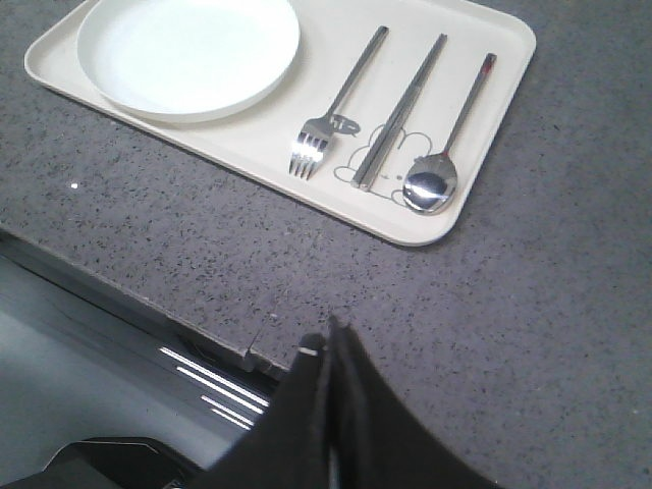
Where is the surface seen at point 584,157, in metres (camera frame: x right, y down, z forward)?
(0.201, -0.058, 0.390)

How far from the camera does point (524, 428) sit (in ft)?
0.95

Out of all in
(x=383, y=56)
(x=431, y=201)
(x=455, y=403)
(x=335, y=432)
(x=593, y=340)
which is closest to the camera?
(x=335, y=432)

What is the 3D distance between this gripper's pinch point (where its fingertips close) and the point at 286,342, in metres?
0.20

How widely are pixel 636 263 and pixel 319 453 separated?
34.7cm

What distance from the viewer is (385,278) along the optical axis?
335 mm

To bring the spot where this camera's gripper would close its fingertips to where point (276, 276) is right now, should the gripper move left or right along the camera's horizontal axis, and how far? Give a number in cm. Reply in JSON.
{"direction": "left", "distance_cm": 3.4}

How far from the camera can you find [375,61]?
437 mm

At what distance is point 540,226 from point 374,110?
0.511 feet

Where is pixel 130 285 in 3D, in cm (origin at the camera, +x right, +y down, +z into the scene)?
(-12.5, 3.5, 32.8)

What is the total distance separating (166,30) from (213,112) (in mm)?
121

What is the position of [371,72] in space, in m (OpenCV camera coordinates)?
(0.041, -0.137, 0.430)

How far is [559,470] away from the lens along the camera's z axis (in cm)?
27.8

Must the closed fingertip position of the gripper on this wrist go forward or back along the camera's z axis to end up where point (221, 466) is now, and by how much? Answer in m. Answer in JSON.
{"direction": "back", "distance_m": 0.050}

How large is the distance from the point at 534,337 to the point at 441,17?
306 mm

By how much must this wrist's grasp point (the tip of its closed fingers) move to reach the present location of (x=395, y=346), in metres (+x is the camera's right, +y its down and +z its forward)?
(0.042, 0.039, 0.195)

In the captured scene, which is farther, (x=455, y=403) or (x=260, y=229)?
(x=260, y=229)

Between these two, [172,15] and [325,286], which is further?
[172,15]

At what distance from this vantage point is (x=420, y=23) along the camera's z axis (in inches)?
18.25

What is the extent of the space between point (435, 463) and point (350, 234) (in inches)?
11.32

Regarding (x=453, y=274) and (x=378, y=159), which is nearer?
(x=453, y=274)

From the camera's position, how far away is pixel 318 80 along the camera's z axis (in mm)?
424

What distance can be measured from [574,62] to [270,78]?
0.873 feet

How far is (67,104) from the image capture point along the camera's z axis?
40.6 cm

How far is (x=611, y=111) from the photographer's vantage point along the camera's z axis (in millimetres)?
415

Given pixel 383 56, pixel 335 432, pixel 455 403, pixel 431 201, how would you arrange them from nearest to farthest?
pixel 335 432 → pixel 455 403 → pixel 431 201 → pixel 383 56

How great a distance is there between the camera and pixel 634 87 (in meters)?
0.43
